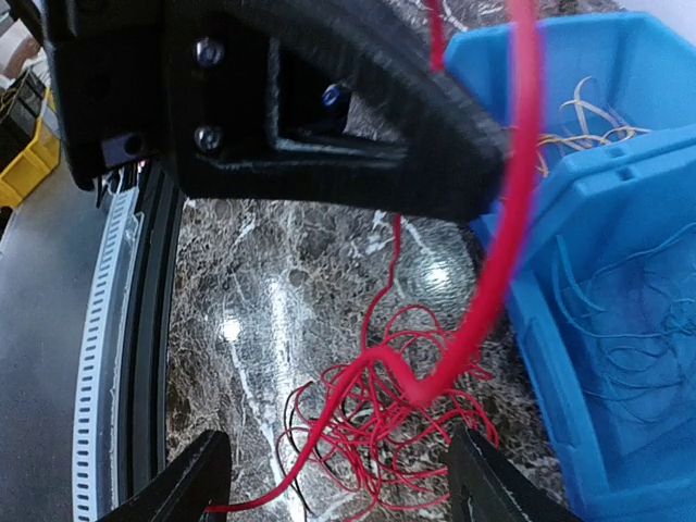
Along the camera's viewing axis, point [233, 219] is 0.351 meters out.
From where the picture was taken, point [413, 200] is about 0.064 meters away.
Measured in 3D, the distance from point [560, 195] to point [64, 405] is 0.455 meters.
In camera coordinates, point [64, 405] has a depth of 0.297 meters.
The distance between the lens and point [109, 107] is 0.078 meters.
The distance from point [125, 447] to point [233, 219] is 0.237 meters.
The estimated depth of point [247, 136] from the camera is 0.089 meters.
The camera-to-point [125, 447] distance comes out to 0.261 meters.
